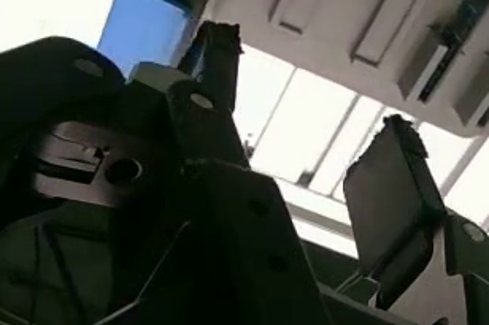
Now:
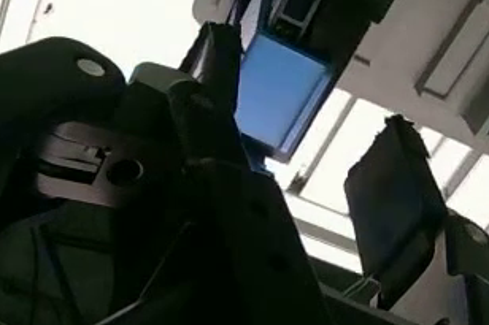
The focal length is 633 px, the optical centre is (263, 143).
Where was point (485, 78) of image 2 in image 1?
[417, 46]
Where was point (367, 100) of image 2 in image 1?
[306, 70]
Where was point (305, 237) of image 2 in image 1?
hidden
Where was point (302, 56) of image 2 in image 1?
[164, 0]
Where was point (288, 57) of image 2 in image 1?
[151, 1]
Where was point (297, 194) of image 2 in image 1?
hidden
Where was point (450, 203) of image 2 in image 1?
hidden
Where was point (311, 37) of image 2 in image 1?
out of view
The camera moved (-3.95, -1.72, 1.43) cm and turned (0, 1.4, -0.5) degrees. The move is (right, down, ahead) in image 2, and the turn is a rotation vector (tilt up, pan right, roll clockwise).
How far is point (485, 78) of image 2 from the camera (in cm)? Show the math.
Match in image 1: (417, 46)
Lens distortion: small
With the camera's turn undone = (417, 46) rotated by (0, -1.4, 0.5) degrees = (402, 48)
Parallax in x = 402 − 485 = -83 px
Pixels from centre = 402 − 263 = 139 px
Depth = (focal length × move right − pixels from centre × move ahead) ÷ parallax = (633 × (-3.95) − 139 × 1.43) ÷ (-83) = (-2500.35 − 198.77) ÷ (-83) = -2699.12 ÷ (-83) = 32.5 cm
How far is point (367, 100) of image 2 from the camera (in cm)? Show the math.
Match in image 1: (306, 70)
Lens distortion: small
With the camera's turn undone = (306, 70) rotated by (0, -1.4, 0.5) degrees = (291, 70)
Parallax in x = 291 − 367 = -76 px
Pixels from centre = 291 − 263 = 28 px
Depth = (focal length × move right − pixels from centre × move ahead) ÷ parallax = (633 × (-3.95) − 28 × 1.43) ÷ (-76) = (-2500.35 − 40.04) ÷ (-76) = -2540.39 ÷ (-76) = 33.4 cm
